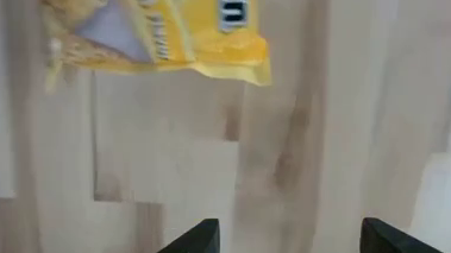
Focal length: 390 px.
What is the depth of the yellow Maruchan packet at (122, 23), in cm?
18.4
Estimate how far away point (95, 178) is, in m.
0.234
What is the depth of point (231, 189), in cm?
25.1
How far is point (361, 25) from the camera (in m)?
0.233
